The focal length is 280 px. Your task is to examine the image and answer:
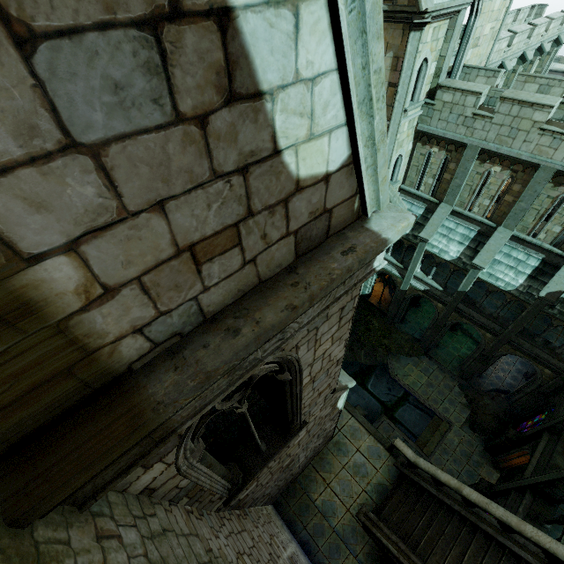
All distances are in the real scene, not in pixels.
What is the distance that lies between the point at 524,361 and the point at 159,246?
2794 centimetres

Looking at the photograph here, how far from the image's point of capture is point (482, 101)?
43.1 feet

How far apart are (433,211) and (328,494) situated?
1619 centimetres

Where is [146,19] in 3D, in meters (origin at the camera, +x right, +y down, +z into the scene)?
(-0.48, -0.93, 1.00)

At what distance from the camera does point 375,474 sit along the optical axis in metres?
12.0

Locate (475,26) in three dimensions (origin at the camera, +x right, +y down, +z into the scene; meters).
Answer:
(9.59, -12.65, 13.98)

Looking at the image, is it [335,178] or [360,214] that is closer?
[335,178]

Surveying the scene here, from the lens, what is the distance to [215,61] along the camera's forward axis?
1224 mm

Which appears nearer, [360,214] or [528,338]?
[360,214]

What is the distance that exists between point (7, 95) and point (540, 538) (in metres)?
13.2

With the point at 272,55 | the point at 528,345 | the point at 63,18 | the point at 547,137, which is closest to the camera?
the point at 63,18

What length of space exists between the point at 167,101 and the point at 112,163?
0.35 meters

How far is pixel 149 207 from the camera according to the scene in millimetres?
1387

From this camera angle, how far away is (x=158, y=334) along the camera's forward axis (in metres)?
1.90

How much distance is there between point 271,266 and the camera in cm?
234

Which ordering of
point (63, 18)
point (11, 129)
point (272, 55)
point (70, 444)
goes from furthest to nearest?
point (70, 444) → point (272, 55) → point (11, 129) → point (63, 18)

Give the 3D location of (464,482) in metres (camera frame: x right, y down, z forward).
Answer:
(10.84, 11.89, 16.72)

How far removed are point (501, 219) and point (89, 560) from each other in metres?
19.0

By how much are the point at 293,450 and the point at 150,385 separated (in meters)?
7.64

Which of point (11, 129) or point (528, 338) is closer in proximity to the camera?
point (11, 129)

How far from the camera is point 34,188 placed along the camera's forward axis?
1.05 meters

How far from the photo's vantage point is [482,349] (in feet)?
61.0

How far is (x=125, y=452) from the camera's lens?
1852 millimetres
